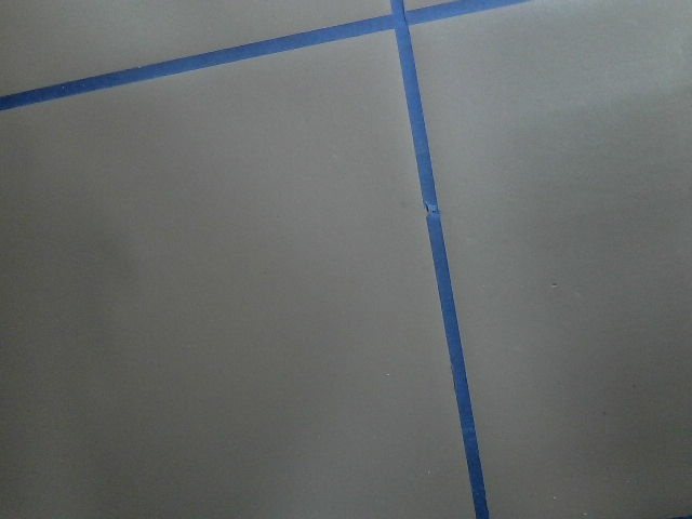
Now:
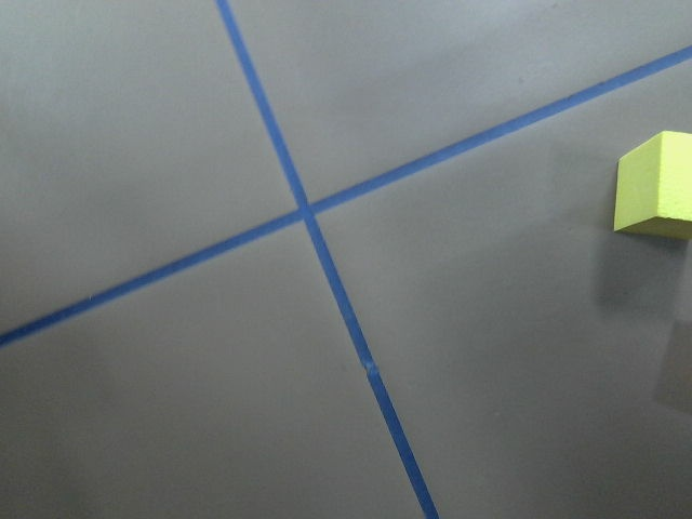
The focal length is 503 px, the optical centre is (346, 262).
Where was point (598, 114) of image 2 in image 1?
out of view
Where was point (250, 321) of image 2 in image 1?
[312, 132]
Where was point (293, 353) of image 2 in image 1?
[353, 177]
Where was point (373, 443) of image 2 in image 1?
[416, 288]
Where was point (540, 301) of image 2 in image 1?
[633, 178]
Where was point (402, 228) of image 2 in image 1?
[505, 63]
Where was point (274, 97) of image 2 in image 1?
out of view
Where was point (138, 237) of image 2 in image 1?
[204, 8]
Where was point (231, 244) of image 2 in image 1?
[308, 40]
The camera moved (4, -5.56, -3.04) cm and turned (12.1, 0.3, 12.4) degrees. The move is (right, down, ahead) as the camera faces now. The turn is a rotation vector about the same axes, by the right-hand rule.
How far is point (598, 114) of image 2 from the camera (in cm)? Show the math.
In image 1: out of view, so can't triangulate
Estimated depth ≈ 41.0 cm
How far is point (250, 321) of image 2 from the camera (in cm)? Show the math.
In image 1: (312, 132)
Lens distortion: small
Corrected for the turn = (312, 132) rotated by (-12.1, -0.3, -12.4) degrees = (295, 250)
Disparity in y = 250 - 321 = -71 px
Pixels from centre = 250 - 262 = -12 px
Depth = (focal length · move down - pixels from centre · move ahead) / disparity = (503 · (-5.56) - (-12) · (-3.04)) / (-71) = (-2796.68 - 36.48) / (-71) = -2833.16 / (-71) = 39.9 cm
